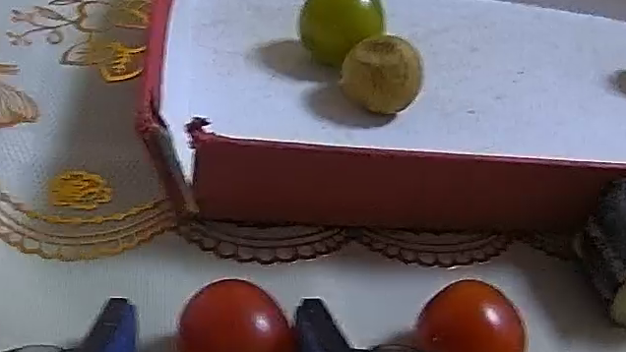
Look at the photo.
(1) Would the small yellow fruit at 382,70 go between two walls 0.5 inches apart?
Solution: Nope
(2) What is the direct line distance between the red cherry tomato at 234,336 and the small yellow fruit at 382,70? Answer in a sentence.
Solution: The vector from the red cherry tomato at 234,336 to the small yellow fruit at 382,70 has a length of 5.1 inches.
